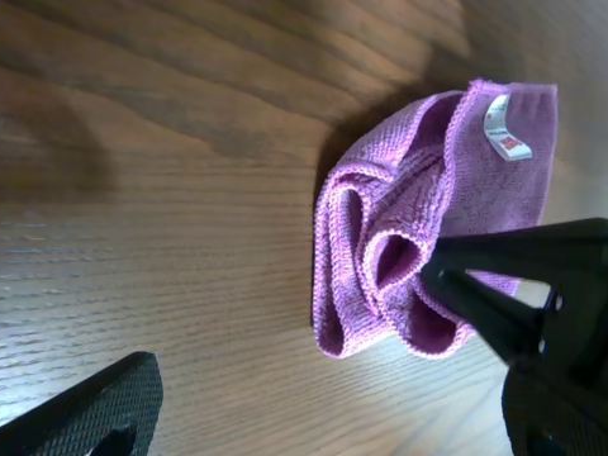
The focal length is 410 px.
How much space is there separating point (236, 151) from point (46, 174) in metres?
0.059

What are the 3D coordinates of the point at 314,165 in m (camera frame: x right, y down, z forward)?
(0.005, -0.027, 0.175)

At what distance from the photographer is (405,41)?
0.189m

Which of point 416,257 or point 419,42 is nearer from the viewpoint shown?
point 416,257

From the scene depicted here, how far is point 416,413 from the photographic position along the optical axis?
294 millimetres

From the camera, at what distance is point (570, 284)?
0.451 feet

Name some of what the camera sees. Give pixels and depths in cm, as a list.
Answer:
- white label [502,129]: 20.4 cm

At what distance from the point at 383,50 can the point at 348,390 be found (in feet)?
0.595

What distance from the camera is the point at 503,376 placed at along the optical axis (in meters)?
0.387

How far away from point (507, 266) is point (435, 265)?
34 millimetres

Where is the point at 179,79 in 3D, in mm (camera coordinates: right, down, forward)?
(-39, -47, 132)

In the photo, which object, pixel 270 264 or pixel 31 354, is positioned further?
pixel 270 264

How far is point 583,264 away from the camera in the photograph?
135 millimetres

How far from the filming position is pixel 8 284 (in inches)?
4.70

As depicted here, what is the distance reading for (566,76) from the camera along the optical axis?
303mm

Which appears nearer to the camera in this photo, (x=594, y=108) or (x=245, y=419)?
(x=245, y=419)

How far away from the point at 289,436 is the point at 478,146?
17.6 centimetres

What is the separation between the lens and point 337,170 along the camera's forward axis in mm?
167
